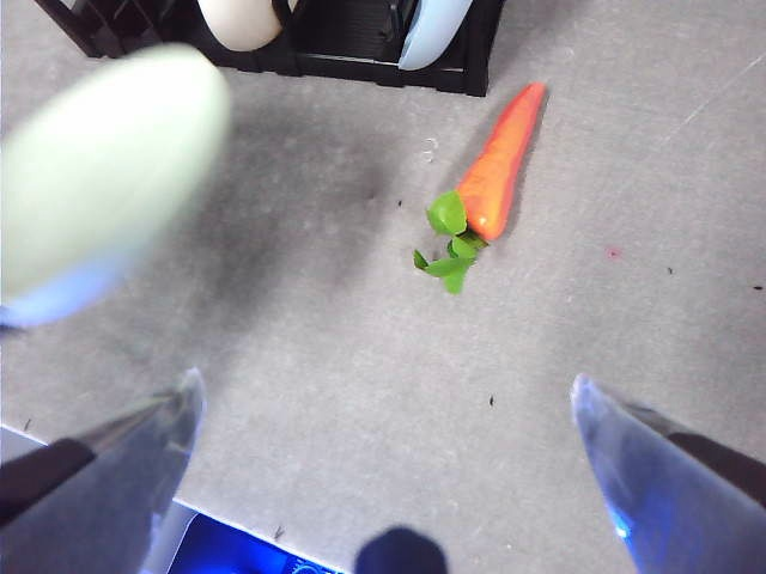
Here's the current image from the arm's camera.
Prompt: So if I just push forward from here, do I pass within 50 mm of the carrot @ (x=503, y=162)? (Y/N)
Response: N

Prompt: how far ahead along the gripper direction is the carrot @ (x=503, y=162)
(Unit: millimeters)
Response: I'd say 274 mm.

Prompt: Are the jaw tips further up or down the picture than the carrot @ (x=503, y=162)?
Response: In the picture, the jaw tips appear further down.

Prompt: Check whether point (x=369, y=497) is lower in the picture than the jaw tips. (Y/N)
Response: Y.

